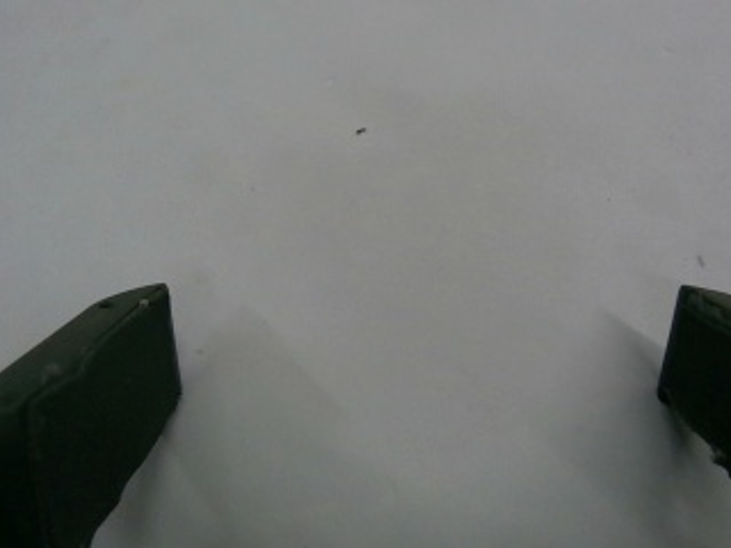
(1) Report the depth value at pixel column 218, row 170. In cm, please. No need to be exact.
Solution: 12 cm.
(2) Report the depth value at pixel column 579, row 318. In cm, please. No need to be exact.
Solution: 10 cm.
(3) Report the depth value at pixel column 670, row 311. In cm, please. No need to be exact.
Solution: 10 cm.
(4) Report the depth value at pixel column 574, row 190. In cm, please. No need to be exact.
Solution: 12 cm.
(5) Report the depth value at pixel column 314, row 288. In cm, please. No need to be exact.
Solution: 11 cm.
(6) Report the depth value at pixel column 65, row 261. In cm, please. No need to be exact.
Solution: 11 cm.
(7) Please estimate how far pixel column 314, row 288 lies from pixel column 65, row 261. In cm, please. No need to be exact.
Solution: 6 cm.
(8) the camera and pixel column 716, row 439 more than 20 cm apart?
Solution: No.
